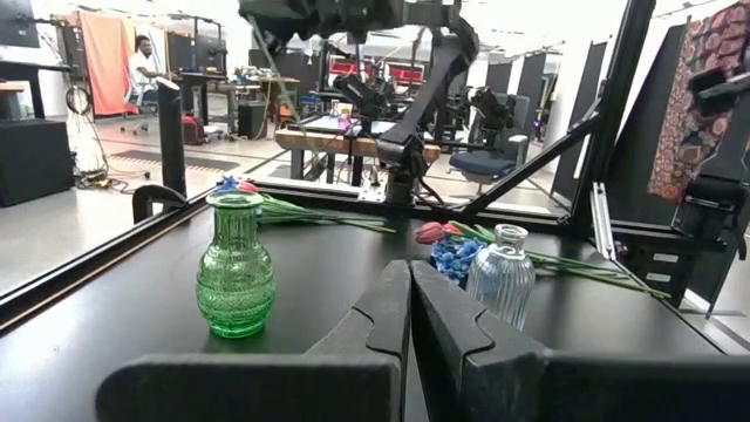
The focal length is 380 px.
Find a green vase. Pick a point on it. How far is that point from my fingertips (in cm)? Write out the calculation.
Where the fingertips would meet: at (412, 280), depth: about 11.0 cm
Green vase: at (236, 288), depth: about 34.6 cm
Forward = object depth - fingertip depth = 34.6 - 11.0 = 23.6 cm
Right of the fingertips: about -13.9 cm
Down from the fingertips: about 4.9 cm
Total distance = sqrt(forward^2 + right^2 + down^2) = sqrt(23.6^2 + (-13.9)^2 + 4.9^2) = 27.8 cm
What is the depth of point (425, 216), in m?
0.753
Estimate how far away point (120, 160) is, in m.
4.107
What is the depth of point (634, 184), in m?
2.832
